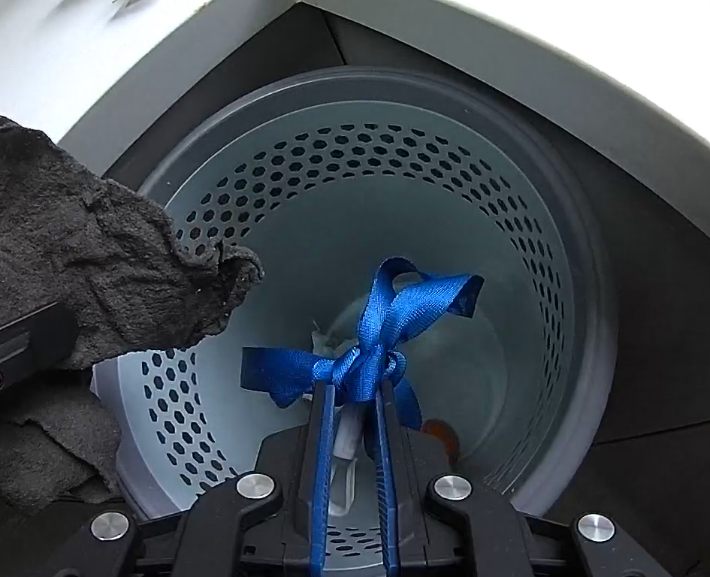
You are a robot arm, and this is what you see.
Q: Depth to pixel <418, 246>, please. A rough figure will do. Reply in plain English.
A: From the lens, pixel <418, 246> is about 36 centimetres away.
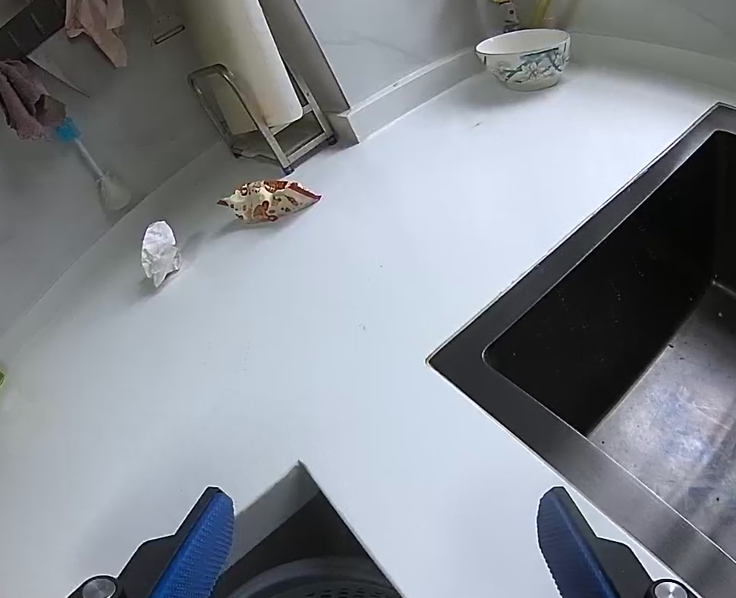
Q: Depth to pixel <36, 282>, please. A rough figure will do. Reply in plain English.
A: From the lens, pixel <36, 282> is about 62 centimetres away.
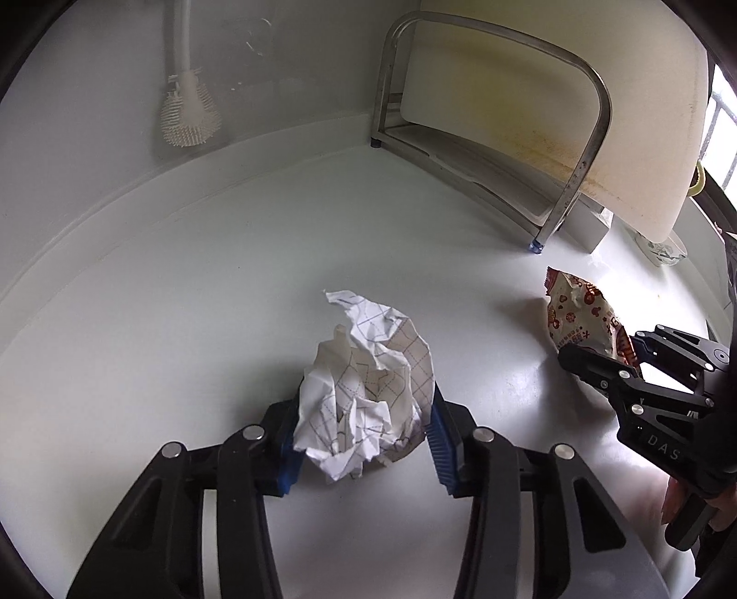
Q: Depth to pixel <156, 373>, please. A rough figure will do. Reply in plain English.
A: From the lens, pixel <156, 373> is about 12 centimetres away.
